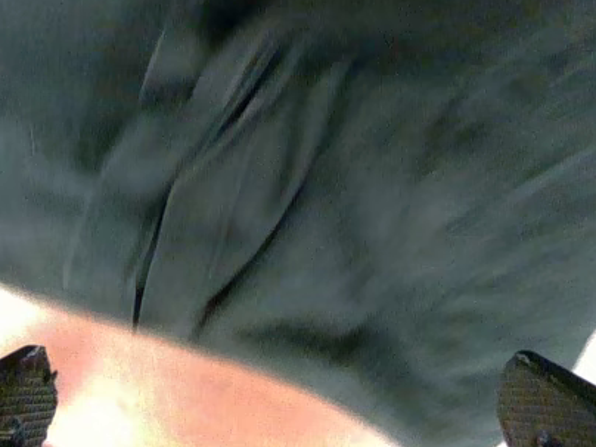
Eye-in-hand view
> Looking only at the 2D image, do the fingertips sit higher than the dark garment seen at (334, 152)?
No.
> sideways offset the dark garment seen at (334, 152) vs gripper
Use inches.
Maybe 0.9 in to the right.
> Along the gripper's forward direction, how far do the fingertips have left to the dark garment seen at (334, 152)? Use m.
The dark garment seen at (334, 152): 0.112 m.
